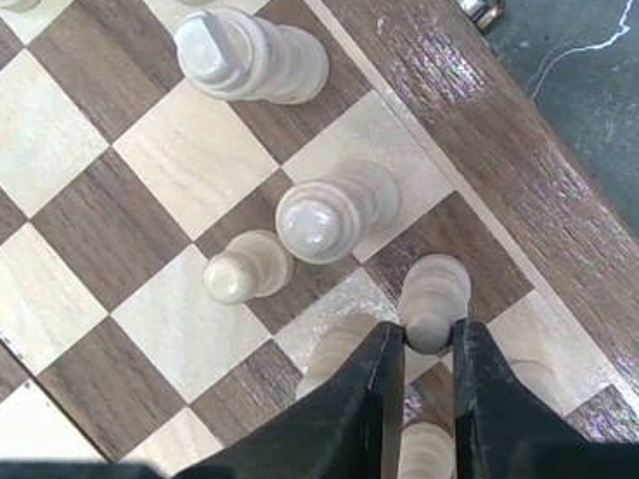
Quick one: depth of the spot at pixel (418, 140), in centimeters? 17.7 cm.
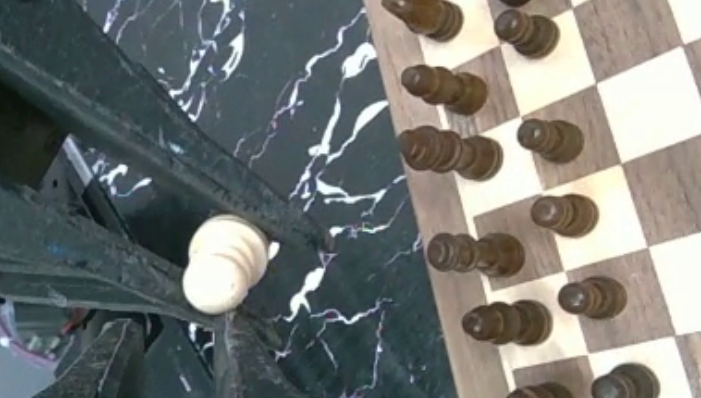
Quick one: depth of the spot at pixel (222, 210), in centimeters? 16.2 cm.
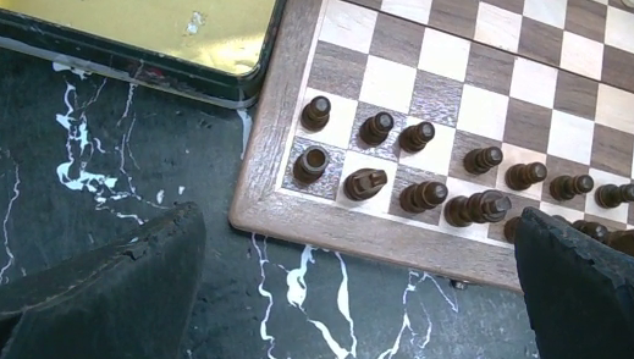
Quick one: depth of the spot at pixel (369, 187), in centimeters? 26.1 cm.
